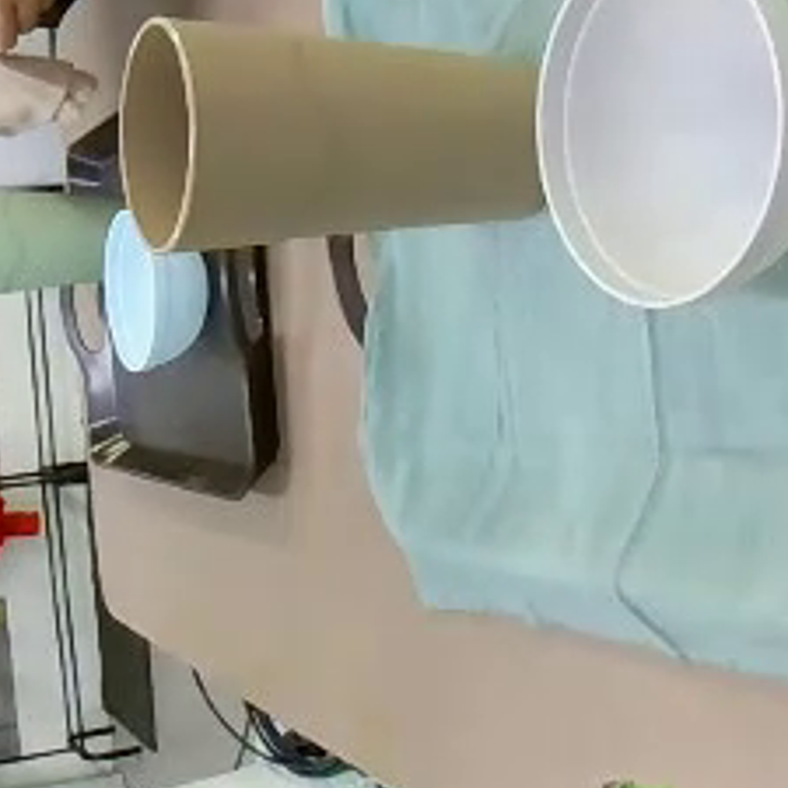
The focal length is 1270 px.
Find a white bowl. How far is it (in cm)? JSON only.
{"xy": [684, 120], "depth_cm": 40.1}
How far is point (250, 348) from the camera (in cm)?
78.4
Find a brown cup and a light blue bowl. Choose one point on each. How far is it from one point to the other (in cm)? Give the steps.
Brown cup: pixel (257, 134), depth ≈ 42.6 cm
Light blue bowl: pixel (155, 292), depth ≈ 82.2 cm
Difference in the image plane ≈ 5.3 cm
Depth difference = 82.2 - 42.6 = 39.6 cm
Straight-line distance = √(difference in the image plane² + depth difference²) = √(5.3² + 39.6²) = 40.0 cm
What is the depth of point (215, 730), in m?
3.81
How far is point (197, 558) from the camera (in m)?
0.98
